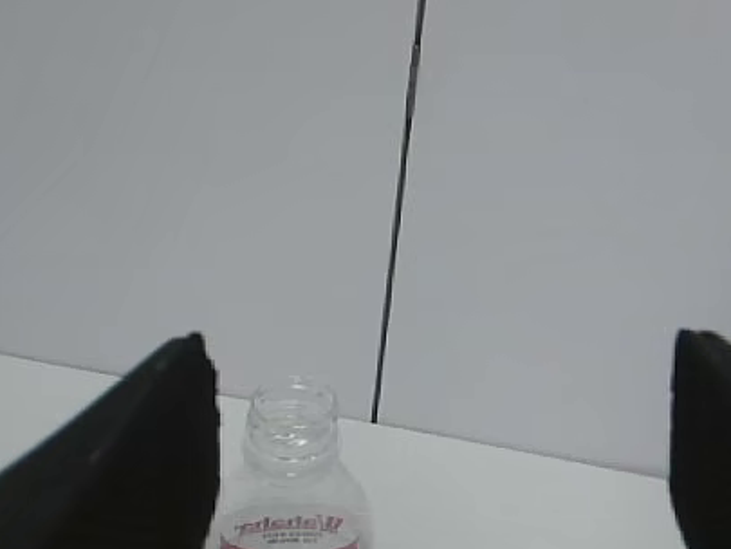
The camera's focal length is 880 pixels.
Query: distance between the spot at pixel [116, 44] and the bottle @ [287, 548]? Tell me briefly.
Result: Roughly 13 in.
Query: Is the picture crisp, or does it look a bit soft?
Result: It looks a bit soft and grainy, with little fine detail.
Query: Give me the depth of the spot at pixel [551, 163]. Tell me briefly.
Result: Maybe 20 in.
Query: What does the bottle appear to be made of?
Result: It appears to be made of clear, thin plastic.
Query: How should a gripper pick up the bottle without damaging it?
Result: Close gently around its sides and keep it upright, since it has no cap on and could deform if squeezed hard.
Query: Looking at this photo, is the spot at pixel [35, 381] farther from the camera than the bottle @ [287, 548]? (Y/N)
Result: Y
